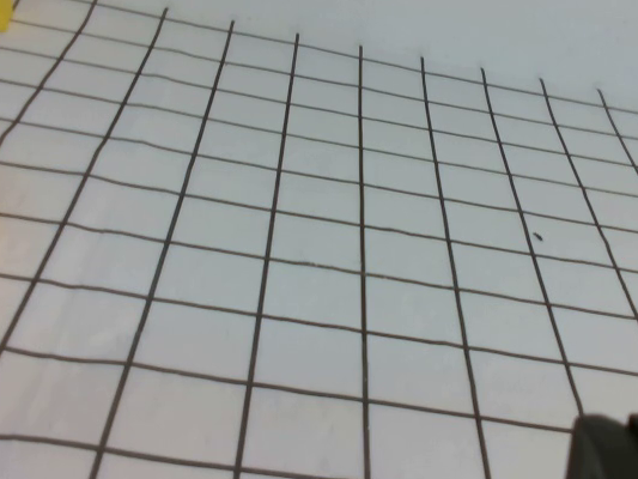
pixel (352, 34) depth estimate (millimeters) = 590
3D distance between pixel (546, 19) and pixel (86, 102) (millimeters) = 360
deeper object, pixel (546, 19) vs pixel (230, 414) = pixel (546, 19)
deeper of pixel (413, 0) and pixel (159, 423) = pixel (413, 0)
